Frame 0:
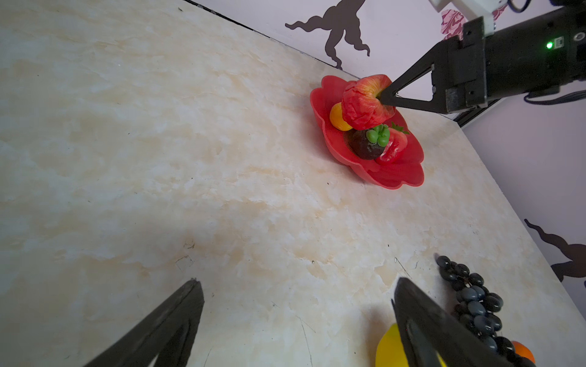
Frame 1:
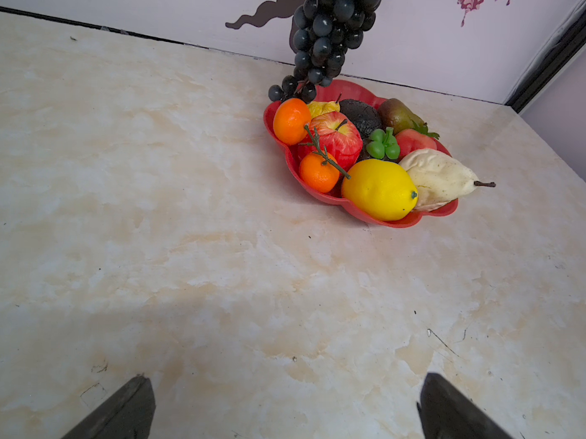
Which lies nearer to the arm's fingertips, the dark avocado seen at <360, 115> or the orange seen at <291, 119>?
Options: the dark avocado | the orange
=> the orange
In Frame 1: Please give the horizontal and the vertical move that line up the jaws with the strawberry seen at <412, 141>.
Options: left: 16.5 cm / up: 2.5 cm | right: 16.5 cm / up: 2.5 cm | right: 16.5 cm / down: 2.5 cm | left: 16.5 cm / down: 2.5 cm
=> right: 16.5 cm / up: 2.5 cm
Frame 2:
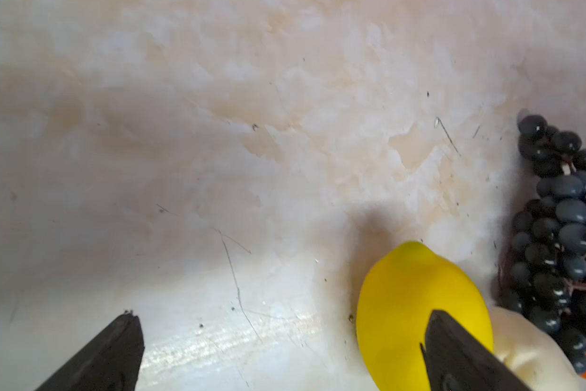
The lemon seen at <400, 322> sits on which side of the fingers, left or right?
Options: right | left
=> right
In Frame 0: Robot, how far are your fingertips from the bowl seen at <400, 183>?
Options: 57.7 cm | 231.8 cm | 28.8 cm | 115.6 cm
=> 28.8 cm
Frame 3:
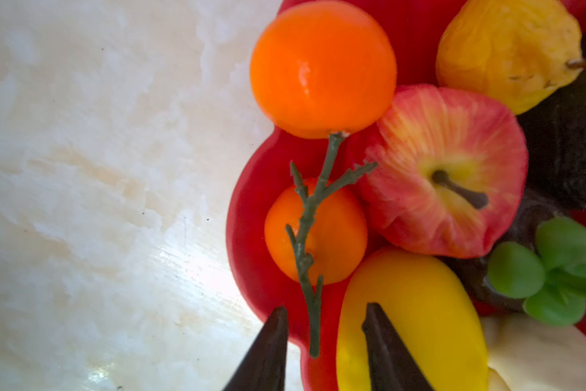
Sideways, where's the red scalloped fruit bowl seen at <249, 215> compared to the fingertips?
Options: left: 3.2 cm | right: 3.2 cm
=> left: 3.2 cm
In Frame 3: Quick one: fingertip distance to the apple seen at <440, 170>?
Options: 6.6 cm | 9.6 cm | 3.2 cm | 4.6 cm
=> 6.6 cm
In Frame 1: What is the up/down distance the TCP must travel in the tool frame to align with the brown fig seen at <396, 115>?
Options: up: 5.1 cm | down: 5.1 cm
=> up: 5.1 cm
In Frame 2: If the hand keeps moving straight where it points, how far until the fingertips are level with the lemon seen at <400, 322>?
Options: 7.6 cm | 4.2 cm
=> 4.2 cm
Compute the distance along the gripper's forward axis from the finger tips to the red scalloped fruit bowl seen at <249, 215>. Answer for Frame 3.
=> 2.0 cm
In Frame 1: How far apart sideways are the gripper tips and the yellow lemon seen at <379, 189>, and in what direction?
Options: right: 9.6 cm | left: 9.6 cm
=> right: 9.6 cm
